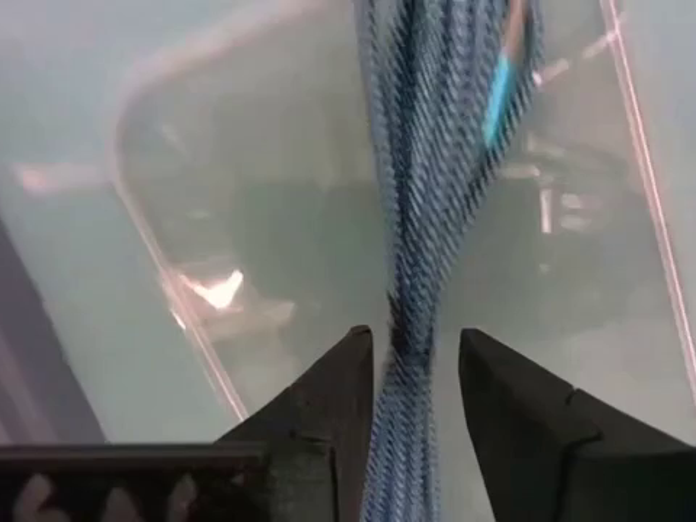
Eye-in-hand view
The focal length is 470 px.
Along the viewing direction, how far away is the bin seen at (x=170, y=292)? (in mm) approximately 124 mm
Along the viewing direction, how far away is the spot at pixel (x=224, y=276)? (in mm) approximately 120 mm
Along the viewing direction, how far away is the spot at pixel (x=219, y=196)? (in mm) approximately 114 mm
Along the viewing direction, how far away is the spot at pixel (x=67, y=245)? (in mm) approximately 124 mm
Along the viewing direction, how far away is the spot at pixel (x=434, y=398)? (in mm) approximately 122 mm
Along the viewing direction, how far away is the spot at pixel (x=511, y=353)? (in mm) approximately 88 mm
